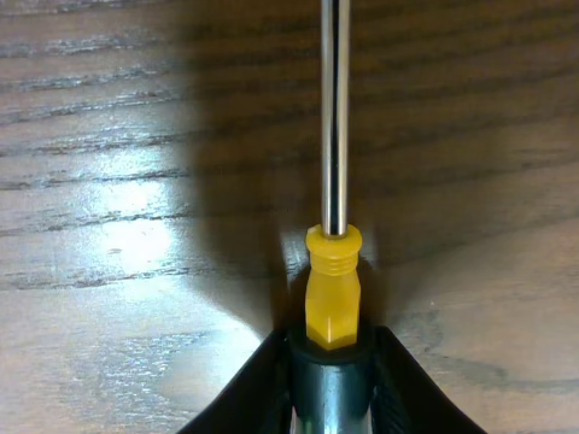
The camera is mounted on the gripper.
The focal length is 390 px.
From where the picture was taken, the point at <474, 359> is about 4 inches away.
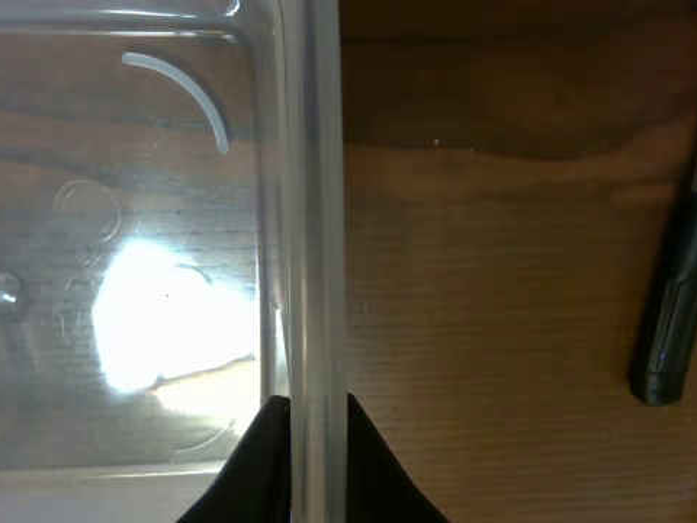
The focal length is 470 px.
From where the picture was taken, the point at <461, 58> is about 6 inches away.
